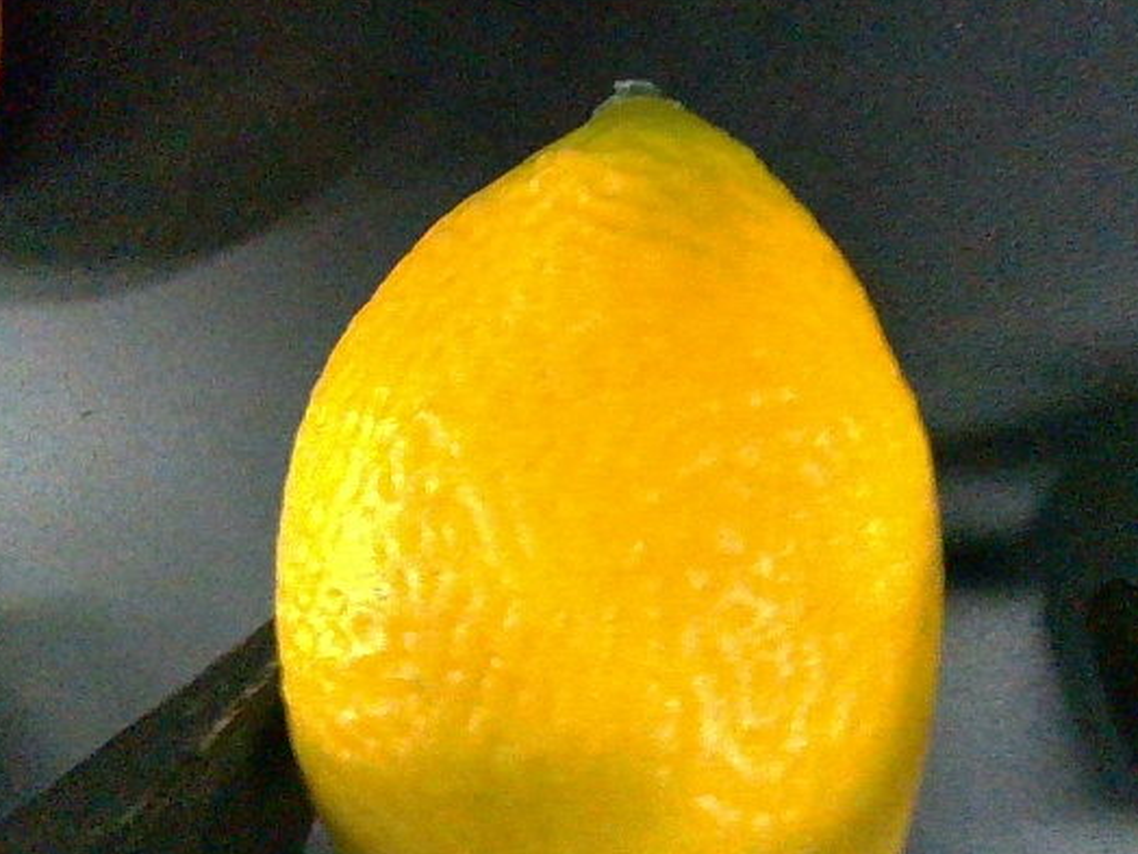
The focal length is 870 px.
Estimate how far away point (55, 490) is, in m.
0.13
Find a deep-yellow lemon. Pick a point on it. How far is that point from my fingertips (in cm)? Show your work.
Where the fingertips would meet: at (715, 611), depth ~ 10.0 cm
Deep-yellow lemon: at (615, 539), depth ~ 6.3 cm
Forward = object depth - fingertip depth = 6.3 - 10.0 = -3.7 cm
Right of the fingertips ~ -1.0 cm
Down from the fingertips ~ -1.4 cm
Distance = sqrt(forward**2 + right**2 + down**2) = sqrt((-3.7)**2 + (-1.0)**2 + (-1.4)**2) = 4.1 cm
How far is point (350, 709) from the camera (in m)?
0.07
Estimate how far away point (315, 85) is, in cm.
11.9
